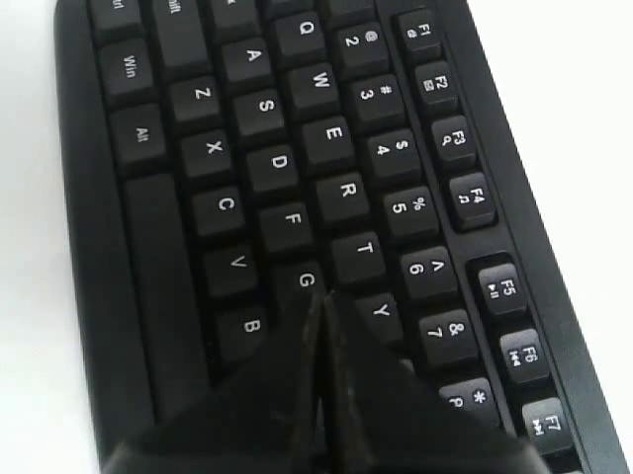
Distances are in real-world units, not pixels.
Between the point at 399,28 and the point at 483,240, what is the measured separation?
0.240 ft

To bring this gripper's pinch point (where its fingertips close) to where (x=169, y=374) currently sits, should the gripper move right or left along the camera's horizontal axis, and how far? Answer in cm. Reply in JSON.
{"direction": "left", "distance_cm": 4.3}

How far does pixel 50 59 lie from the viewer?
0.178 meters

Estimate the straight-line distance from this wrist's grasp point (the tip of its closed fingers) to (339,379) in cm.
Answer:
4.4

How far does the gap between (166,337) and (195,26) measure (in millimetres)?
99

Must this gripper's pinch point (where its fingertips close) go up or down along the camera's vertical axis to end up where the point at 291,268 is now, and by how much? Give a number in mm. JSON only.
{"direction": "up", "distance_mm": 19}

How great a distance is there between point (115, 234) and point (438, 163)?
0.102 m

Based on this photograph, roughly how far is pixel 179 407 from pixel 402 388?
3.48 inches

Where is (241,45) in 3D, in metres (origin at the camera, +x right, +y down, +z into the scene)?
(-0.024, -0.056, 0.159)

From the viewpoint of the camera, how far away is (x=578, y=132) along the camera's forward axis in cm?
17.3

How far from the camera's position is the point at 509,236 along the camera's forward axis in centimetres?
14.7

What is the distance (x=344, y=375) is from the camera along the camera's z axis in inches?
3.04

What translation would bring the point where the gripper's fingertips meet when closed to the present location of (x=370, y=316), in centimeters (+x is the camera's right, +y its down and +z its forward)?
(1.4, -0.5, 2.1)

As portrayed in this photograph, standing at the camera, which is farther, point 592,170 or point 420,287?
point 592,170

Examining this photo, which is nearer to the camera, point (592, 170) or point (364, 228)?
point (364, 228)

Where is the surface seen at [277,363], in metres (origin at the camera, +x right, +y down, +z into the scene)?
(-0.006, 0.025, 0.082)

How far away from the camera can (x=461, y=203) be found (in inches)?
5.77

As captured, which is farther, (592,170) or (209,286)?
(592,170)

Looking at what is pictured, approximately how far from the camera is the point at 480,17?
0.181 metres

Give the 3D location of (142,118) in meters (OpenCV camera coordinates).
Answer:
(-0.055, -0.032, 0.156)

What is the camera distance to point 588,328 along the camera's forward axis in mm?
161

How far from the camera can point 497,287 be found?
5.54 inches

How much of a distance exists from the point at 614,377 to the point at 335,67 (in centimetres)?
13.4

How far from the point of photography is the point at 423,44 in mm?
157

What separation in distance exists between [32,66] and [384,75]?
127mm
